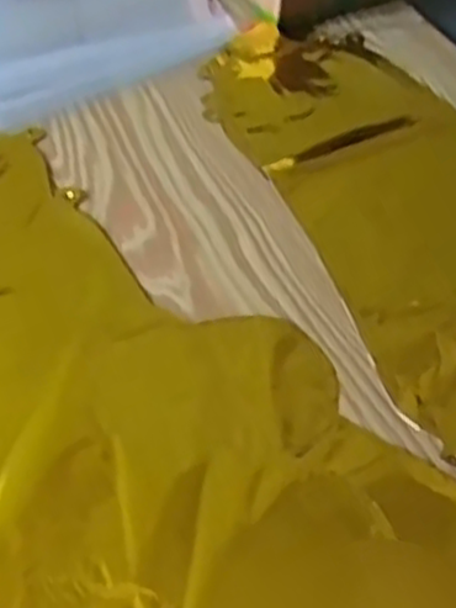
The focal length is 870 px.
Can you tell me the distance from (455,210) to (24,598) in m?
0.332

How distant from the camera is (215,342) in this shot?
18.87 inches

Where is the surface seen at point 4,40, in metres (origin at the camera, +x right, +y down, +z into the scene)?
(-0.172, -0.203, 0.662)

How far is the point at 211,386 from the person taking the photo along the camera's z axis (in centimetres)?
45.7

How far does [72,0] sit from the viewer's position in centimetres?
70.0

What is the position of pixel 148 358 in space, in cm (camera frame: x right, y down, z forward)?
(-4.3, 2.9, 46.9)

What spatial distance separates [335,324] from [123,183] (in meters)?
0.172

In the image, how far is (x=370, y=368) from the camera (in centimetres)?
47.0

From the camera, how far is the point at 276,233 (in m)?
0.536

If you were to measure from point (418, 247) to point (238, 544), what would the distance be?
21.5 centimetres

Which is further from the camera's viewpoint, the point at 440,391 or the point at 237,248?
the point at 237,248

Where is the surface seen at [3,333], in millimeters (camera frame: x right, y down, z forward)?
(-124, 16, 477)

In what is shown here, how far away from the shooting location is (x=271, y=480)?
423mm

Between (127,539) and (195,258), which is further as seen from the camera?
(195,258)

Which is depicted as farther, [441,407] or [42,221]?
[42,221]

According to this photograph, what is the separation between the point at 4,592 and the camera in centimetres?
38.1

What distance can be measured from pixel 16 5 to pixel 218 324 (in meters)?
0.363

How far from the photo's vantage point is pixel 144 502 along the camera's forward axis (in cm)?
41.2

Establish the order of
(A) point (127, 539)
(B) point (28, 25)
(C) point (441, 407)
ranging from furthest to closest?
(B) point (28, 25), (C) point (441, 407), (A) point (127, 539)

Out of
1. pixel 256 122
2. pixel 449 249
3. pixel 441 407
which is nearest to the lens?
pixel 441 407

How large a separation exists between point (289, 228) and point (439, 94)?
0.612 ft

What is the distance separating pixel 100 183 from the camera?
1.841 feet

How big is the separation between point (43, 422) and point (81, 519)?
5.9 centimetres
